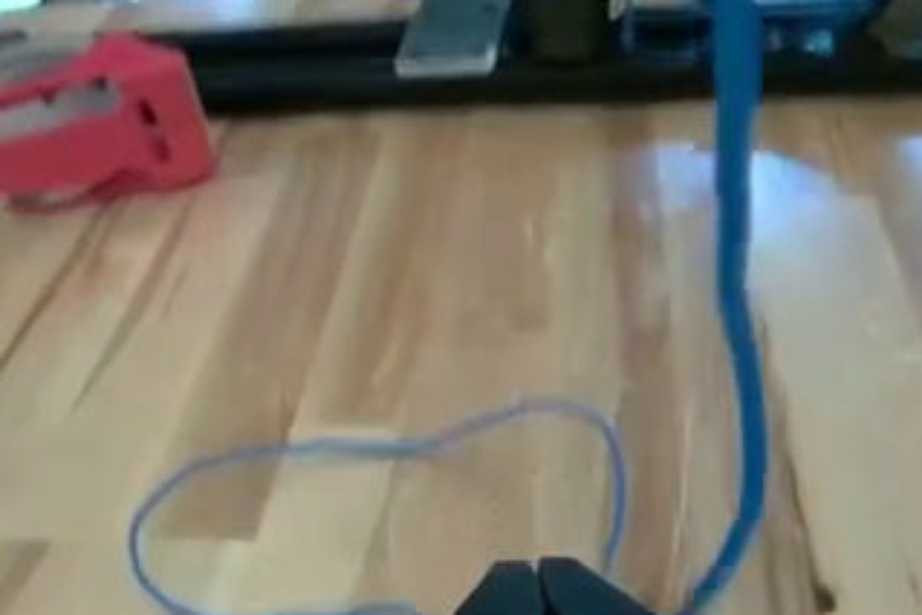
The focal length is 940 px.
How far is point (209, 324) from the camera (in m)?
0.376
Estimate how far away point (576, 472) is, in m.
0.302
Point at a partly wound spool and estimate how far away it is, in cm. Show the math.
Pixel: (73, 116)
Opposite edges: (55, 39), (82, 201)
Size in pixels = √((82 - 55)² + (201 - 39)²) = 164 px
True size ≈ 8.0 cm
Distance = focal length × true size / size in pixels = 940 × 8.0 / 164 = 45.9 cm
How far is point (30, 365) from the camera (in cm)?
37.1
